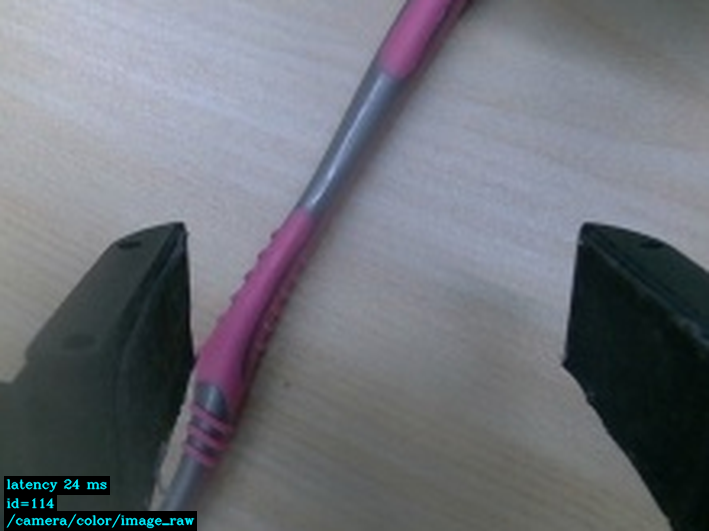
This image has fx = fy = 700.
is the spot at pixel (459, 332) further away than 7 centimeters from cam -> Yes
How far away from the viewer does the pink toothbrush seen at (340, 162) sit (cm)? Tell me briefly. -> Roughly 14.0 centimeters.
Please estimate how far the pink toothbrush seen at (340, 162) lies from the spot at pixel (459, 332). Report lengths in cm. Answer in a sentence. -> It comes to 4.2 centimeters.
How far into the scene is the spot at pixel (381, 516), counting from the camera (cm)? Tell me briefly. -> Roughly 13.9 centimeters.
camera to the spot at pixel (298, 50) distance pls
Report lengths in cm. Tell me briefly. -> Looks like 14.8 centimeters.
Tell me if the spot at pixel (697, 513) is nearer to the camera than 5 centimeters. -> No
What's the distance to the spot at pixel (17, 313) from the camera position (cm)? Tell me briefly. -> 14.5 centimeters.
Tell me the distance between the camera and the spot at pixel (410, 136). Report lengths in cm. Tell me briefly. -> 14.5 centimeters.
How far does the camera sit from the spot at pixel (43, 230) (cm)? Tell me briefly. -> Approximately 14.7 centimeters.
